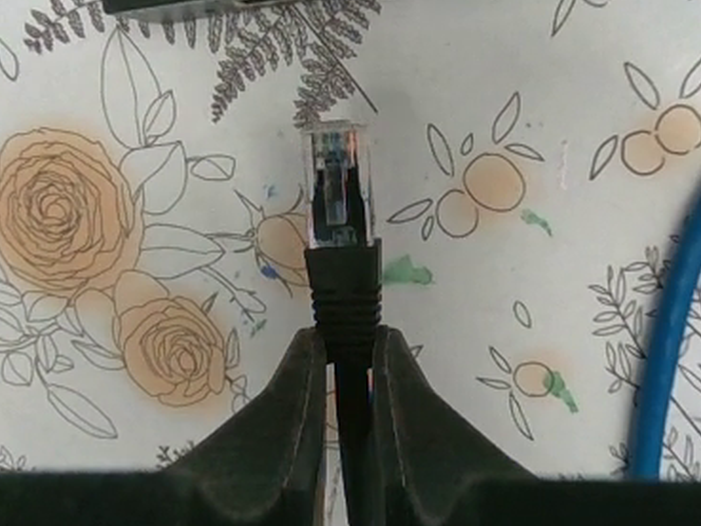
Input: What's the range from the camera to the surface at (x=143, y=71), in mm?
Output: 160
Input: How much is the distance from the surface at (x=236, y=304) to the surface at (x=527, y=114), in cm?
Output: 7.5
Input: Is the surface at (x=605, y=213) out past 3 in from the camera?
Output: yes
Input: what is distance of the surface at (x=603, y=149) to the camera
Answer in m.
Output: 0.146
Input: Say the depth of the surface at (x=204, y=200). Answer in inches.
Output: 6.5
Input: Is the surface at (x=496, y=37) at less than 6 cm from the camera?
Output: no
